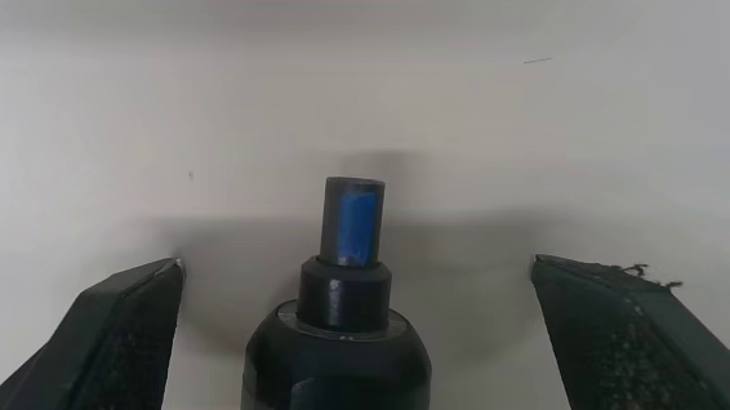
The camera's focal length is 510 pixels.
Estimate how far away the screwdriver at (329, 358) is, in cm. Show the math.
Physical span: about 3.1 cm
Edges: (245, 352), (429, 366)
Span in the image = sqrt((429 - 245)^2 + (366 - 352)^2) = 185 px
Distance from the camera = focal length * physical span / span in the image = 510 * 3.1 / 185 = 8.5 cm
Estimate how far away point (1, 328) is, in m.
0.10
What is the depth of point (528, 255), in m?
0.10
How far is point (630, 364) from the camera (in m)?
0.07
